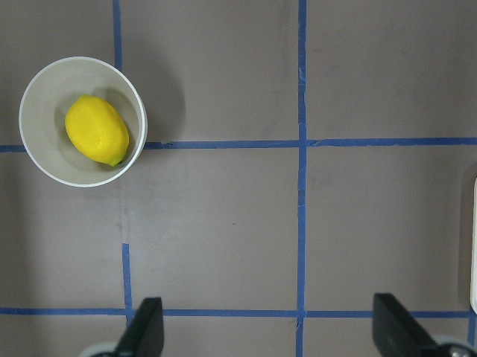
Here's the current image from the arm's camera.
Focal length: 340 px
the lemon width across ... 85 millimeters
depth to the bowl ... 422 millimeters
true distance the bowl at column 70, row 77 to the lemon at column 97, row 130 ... 77 millimeters
